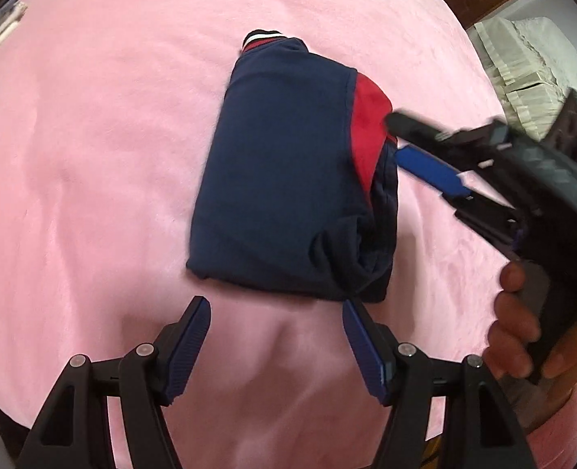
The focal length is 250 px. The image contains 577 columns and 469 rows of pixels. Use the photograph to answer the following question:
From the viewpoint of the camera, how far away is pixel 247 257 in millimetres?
187

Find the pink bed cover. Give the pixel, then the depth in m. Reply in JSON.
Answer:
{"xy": [101, 159], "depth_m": 0.171}

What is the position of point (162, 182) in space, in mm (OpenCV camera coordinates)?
(-107, -44, 191)

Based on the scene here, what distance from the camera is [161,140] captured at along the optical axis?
19.2 centimetres

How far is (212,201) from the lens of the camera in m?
0.186

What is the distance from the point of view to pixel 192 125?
0.204m

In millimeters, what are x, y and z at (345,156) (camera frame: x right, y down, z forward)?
(48, -65, 199)

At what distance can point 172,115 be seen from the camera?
7.73 inches

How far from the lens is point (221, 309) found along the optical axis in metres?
0.197

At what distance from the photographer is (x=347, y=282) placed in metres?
0.202

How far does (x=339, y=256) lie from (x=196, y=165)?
143 millimetres

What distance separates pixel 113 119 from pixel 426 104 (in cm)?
46.8

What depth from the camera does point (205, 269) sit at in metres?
0.189

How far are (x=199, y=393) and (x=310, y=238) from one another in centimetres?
16.7

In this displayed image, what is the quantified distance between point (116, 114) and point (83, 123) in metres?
0.038
